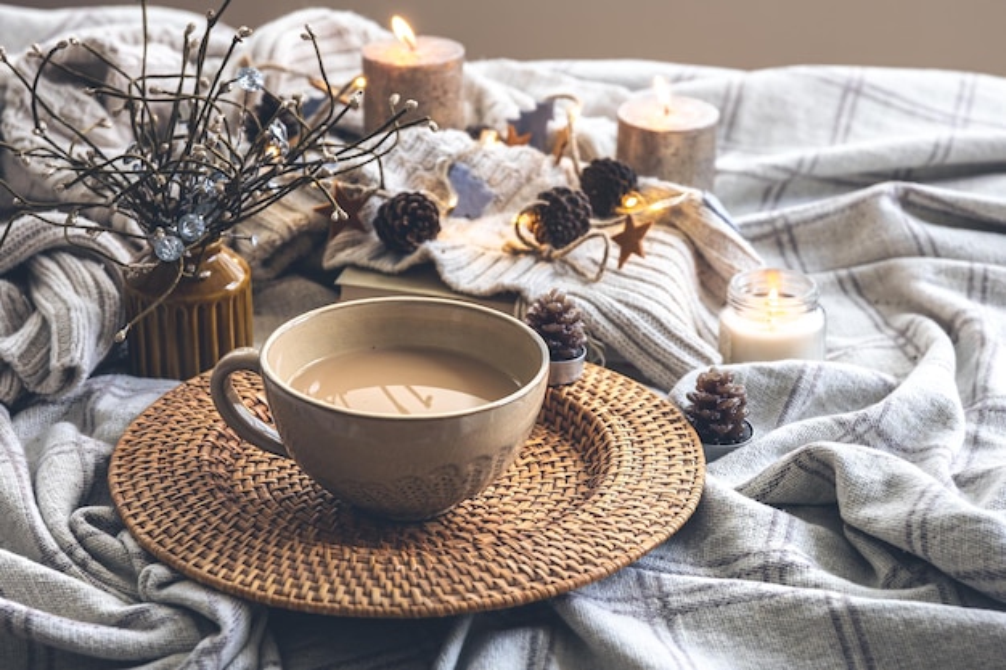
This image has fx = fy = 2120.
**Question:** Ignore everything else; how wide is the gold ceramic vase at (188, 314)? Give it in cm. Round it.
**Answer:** roughly 6 cm

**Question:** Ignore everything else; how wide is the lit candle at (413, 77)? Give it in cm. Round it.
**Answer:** roughly 7 cm

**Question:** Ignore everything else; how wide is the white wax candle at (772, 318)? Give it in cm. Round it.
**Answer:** roughly 6 cm

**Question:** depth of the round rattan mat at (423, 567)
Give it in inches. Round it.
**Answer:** roughly 39 in

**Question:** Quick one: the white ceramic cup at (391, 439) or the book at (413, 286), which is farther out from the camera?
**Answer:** the book

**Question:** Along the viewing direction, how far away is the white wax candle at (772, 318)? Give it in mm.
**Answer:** roughly 1247 mm

